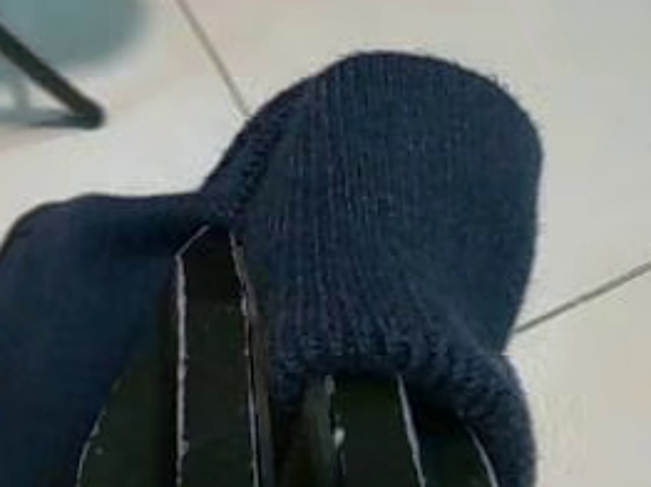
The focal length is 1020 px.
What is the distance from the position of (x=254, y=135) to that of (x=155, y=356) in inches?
1.56

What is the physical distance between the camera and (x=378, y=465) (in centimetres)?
7.0

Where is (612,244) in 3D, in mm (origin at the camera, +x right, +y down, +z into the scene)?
(269, -1, 1003)

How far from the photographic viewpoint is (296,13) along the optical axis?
39.79 inches

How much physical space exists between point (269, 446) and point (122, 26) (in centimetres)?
92.8

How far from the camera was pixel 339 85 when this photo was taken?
98 millimetres

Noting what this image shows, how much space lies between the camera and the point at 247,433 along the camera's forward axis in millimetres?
72

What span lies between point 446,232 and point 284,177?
0.051ft

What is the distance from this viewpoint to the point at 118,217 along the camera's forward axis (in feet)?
0.389

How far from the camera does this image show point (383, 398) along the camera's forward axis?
0.075 meters

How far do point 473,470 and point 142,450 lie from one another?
0.024 m

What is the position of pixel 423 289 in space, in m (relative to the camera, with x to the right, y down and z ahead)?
(0.008, 0.004, 0.084)

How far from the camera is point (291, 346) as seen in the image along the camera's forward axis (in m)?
0.078

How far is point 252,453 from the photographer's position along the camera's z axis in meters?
0.071

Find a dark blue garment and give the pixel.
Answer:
[60, 354]
